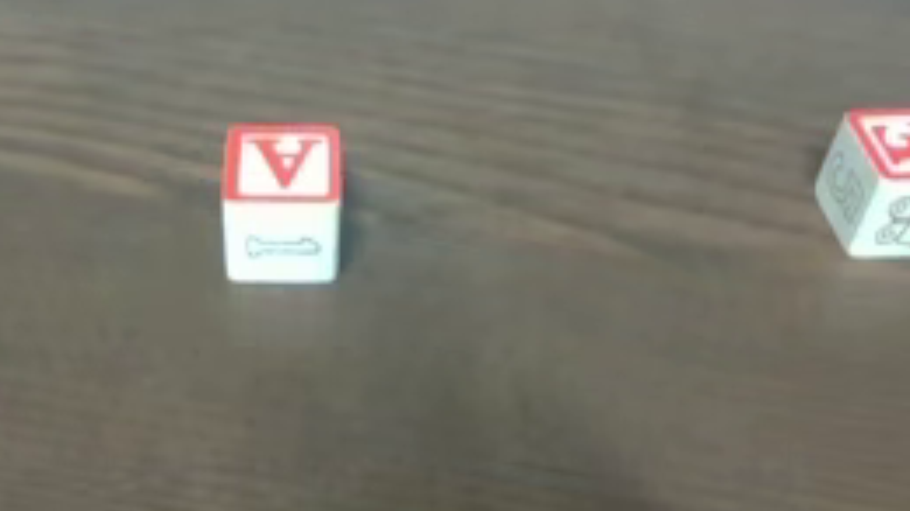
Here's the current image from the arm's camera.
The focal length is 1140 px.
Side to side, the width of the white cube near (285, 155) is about 2.9cm.
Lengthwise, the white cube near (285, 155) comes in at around 4.2cm.
